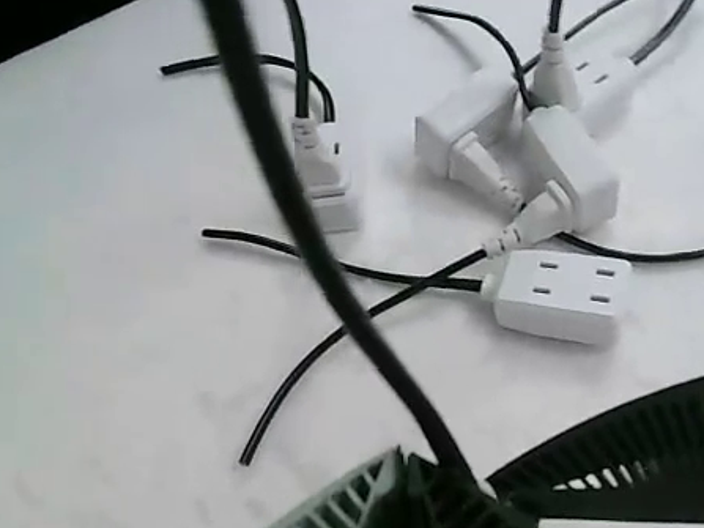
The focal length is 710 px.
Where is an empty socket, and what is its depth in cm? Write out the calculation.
Pixel: (559, 292)
Edges: (483, 284), (626, 305)
Size in pixels = √((626 - 483)² + (305 - 284)²) = 145 px
Actual size ≈ 5.0 cm
Distance from the camera = focal length · actual size / size in pixels = 710 · 5.0 / 145 = 24.5 cm
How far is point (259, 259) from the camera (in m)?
0.28
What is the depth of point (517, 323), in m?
0.25
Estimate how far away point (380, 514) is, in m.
0.11
